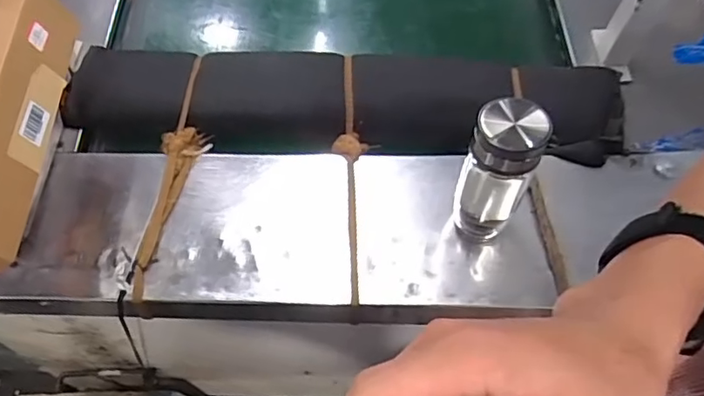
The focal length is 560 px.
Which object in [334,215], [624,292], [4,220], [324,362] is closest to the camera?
[624,292]

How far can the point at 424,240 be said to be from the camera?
2.493 feet

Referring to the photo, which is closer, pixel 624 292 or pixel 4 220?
pixel 624 292

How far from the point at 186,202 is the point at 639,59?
2.313 ft

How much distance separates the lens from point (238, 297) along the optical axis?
700 mm

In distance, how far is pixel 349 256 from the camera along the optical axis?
2.414 ft

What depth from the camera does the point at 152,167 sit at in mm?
817

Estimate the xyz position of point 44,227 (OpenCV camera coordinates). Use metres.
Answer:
(-0.437, 0.041, 0.759)

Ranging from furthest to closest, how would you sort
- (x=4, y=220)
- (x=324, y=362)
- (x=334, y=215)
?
(x=324, y=362) > (x=334, y=215) > (x=4, y=220)

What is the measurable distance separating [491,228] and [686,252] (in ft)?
1.519

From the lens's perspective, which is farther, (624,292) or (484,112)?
(484,112)

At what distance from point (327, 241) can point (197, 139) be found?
0.846 ft

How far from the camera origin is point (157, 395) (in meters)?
1.060

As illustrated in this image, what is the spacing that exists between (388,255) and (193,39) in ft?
1.862

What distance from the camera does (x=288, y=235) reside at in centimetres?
75.0

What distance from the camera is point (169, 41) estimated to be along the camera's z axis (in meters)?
1.030

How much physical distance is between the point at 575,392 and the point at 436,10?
880 millimetres

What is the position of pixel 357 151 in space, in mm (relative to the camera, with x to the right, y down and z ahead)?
(6, -67, 830)

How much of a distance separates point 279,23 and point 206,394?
0.826 metres

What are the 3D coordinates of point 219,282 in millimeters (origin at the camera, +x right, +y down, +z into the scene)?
(-172, 108, 710)

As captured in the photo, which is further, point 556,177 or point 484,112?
point 556,177

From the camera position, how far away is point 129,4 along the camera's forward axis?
1.028m

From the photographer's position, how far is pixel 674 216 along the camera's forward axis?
1.022ft
